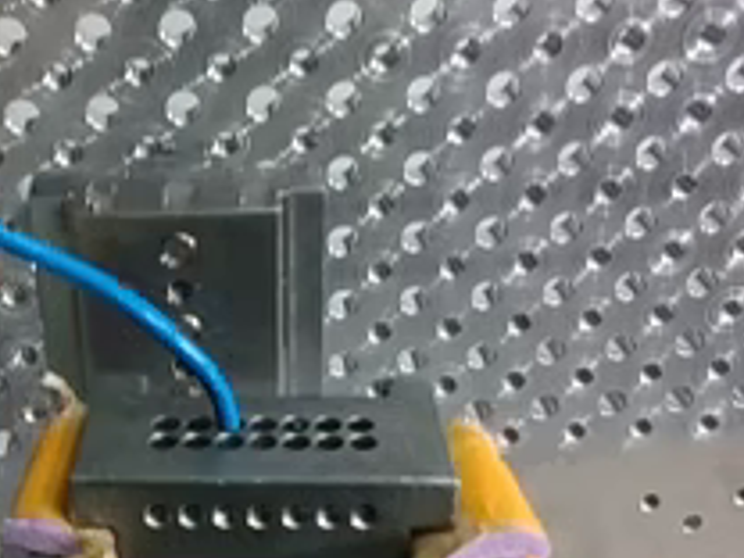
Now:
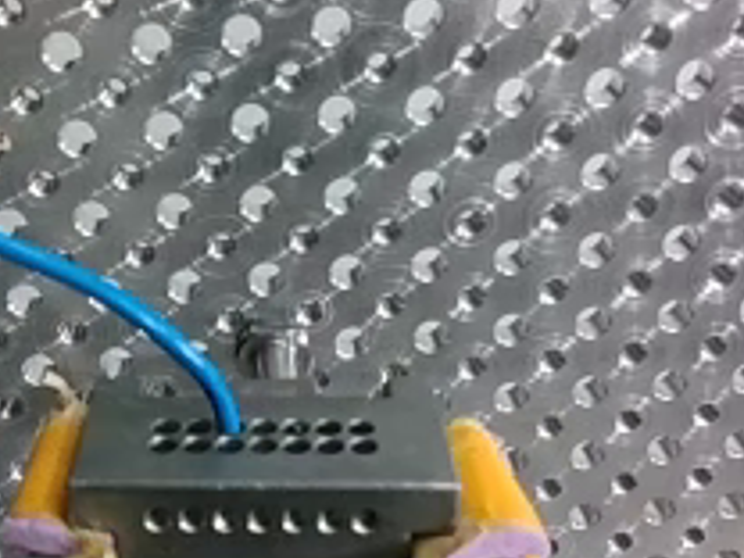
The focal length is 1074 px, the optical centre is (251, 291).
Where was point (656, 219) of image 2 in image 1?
[561, 60]
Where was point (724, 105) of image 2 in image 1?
out of view
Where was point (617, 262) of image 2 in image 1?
[522, 103]
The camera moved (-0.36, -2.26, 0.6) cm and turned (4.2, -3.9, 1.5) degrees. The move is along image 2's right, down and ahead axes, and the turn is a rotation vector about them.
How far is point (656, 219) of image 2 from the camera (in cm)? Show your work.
Same point in image 1: (561, 60)
Lens distortion: small
Corrected for the turn = (561, 60) rotated by (-4.2, 3.9, -1.5) degrees = (632, 128)
Shift in y = 128 - 219 = -91 px
Pixels from centre = 128 - 291 = -163 px
Depth = (focal length * move down - pixels from centre * move ahead) / shift = (1074 * (-2.26) - (-163) * 0.6) / (-91) = (-2427.24 - (-97.8)) / (-91) = -2329.44 / (-91) = 25.6 cm
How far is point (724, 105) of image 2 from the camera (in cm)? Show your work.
Same point in image 1: out of view, so can't triangulate
Estimated depth ≈ 24.4 cm
